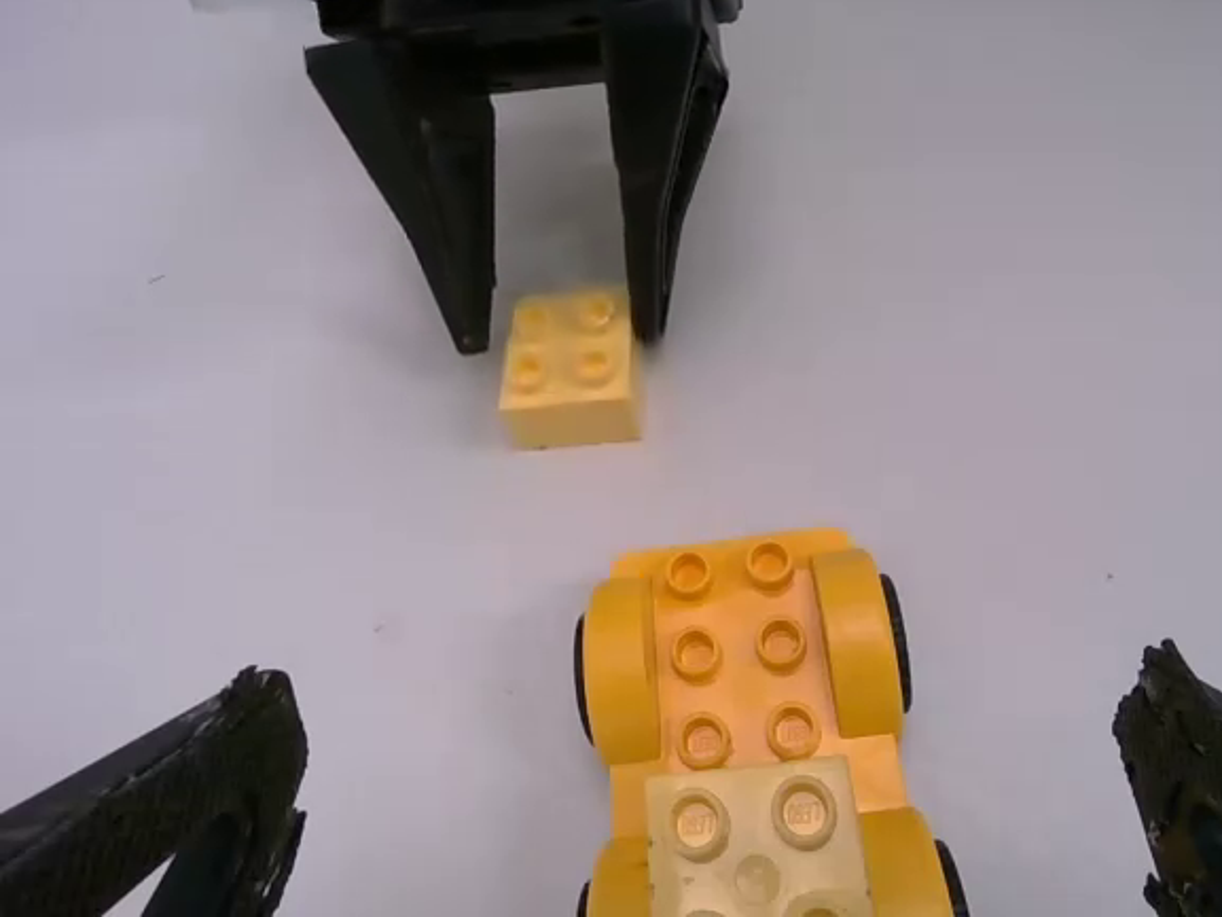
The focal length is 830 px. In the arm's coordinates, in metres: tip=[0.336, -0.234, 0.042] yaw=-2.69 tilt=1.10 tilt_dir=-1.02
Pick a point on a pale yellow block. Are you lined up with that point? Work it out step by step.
Pale yellow block: at (757, 854)
Where the gripper would land if it went straight down: (749, 790)
Offset right in the image ≈ 0.001 m
Offset up in the image ≈ -0.008 m
Image right, in the arm's axes = (cos(yaw), sin(yaw)) = (cos(-2.69), sin(-2.69)) = (-0.900, -0.436)
Image up, in the arm's axes = (-sin(yaw), cos(yaw)) = (0.436, -0.900)
Move = offset right · image right + offset up · image up = 0.001 · (-0.900, -0.436) + (-0.008) · (0.436, -0.900) = (-0.004, 0.007) m
Target = tip + move = (0.336, -0.234) + (-0.004, 0.007) = (0.332, -0.227) m
Distance to move = √((-0.004)² + 0.007²) = 0.008 m
Lined up (within 0.02 m)? 0.008 < 0.02, so yes
